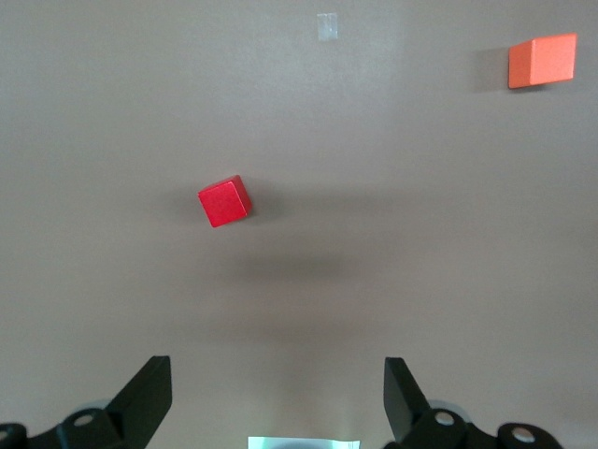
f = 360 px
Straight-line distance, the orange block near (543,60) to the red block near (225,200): 40.7 centimetres.
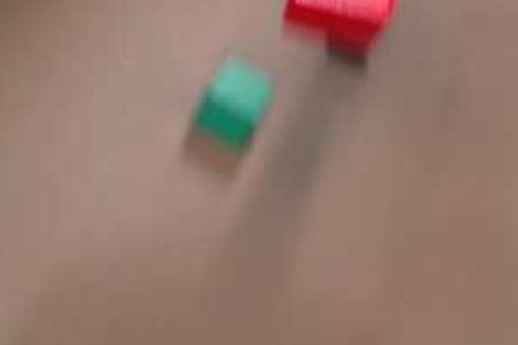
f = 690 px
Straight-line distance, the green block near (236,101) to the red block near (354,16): 14.3 centimetres.
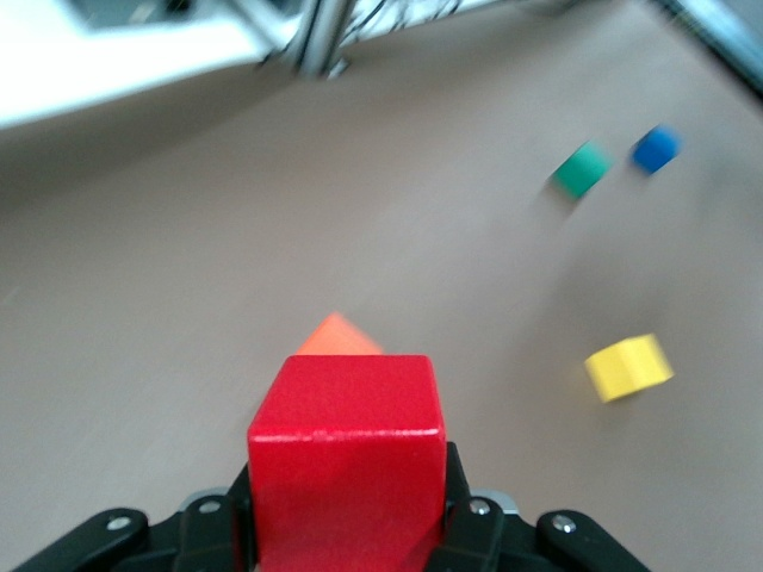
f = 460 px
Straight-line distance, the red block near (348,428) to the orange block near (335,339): 23.7 centimetres.
